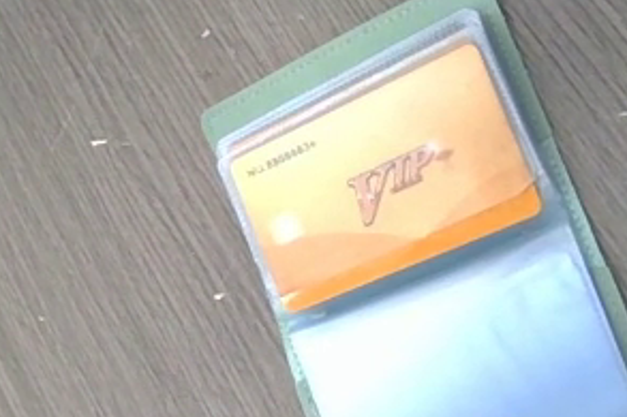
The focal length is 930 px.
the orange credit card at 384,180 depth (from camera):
11.1 inches
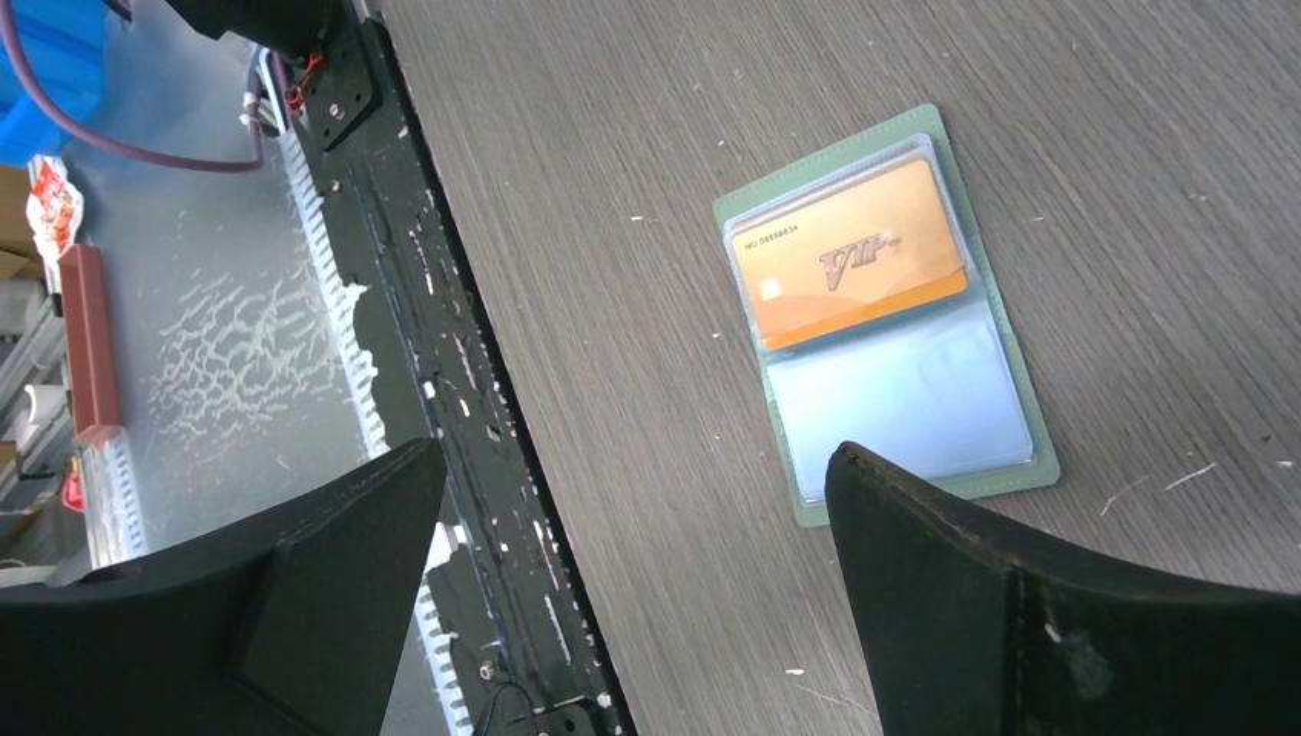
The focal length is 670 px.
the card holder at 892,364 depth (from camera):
10.6 inches
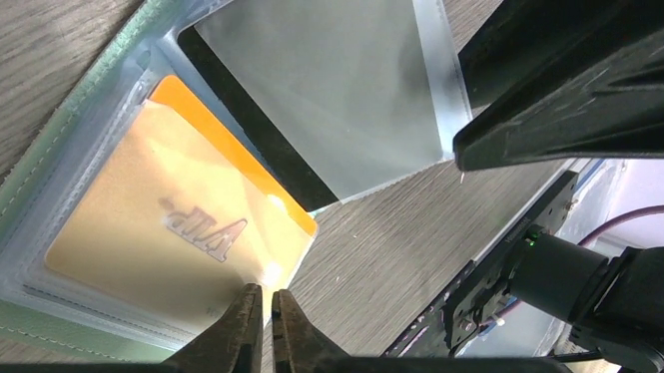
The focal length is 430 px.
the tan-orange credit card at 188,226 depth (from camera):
4.7 inches
